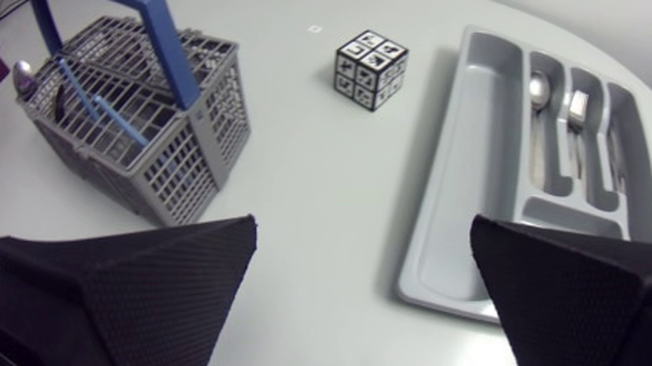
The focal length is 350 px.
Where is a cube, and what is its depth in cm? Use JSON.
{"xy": [370, 67], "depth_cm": 37.0}
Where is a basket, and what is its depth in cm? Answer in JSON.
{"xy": [136, 107], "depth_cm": 24.0}
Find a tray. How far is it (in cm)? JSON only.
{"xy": [467, 186], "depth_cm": 35.4}
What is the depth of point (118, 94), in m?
0.244
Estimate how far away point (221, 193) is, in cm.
32.2
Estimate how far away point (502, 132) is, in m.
0.403
